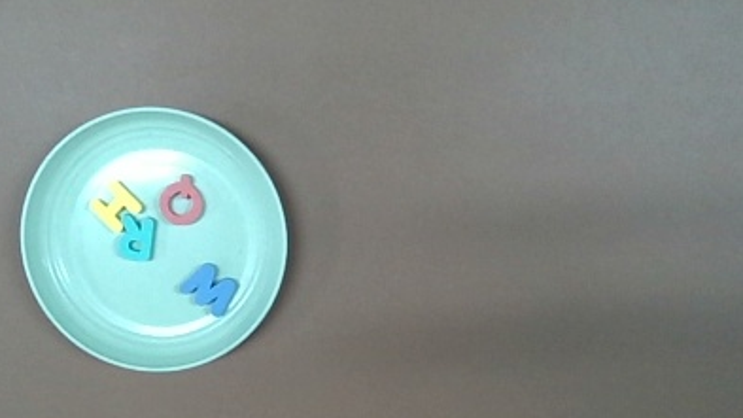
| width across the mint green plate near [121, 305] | 8 in |
